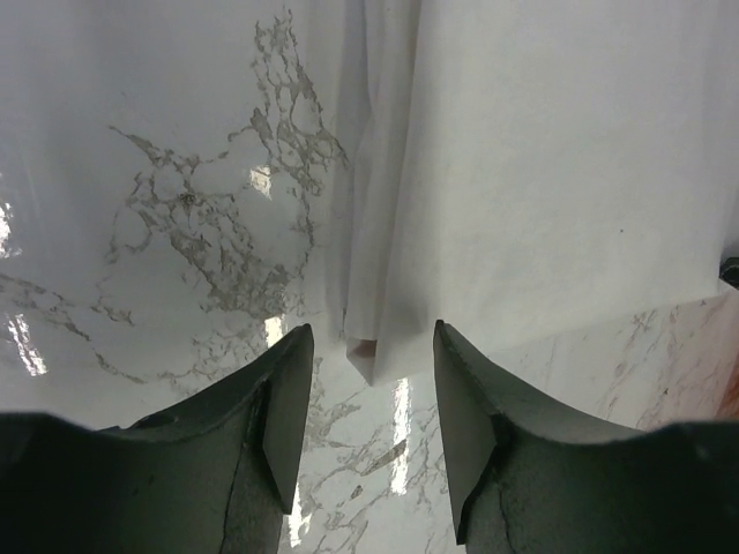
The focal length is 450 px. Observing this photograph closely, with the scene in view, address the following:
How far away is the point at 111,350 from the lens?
134 mm

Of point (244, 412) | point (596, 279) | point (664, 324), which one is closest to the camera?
point (244, 412)

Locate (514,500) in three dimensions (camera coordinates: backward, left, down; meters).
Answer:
(-0.065, -0.020, 0.032)

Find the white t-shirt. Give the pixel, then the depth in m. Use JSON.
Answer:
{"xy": [543, 173], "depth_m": 0.167}

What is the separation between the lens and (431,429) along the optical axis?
228 millimetres

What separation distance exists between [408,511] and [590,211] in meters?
0.180

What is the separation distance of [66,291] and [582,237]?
0.603ft

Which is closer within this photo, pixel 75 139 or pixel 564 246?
pixel 75 139

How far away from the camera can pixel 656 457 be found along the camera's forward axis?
3.8 centimetres

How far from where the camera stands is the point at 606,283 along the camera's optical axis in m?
0.205

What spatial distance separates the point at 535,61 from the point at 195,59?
10.7cm

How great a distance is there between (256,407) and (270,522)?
0.028m

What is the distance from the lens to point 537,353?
253 mm

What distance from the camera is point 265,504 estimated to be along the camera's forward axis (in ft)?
0.289

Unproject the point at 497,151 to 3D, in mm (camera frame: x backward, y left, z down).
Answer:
(-154, -41, -43)

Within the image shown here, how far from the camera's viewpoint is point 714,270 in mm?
252

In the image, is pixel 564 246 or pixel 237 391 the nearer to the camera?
pixel 237 391

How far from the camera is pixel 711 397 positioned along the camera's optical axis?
0.446 meters
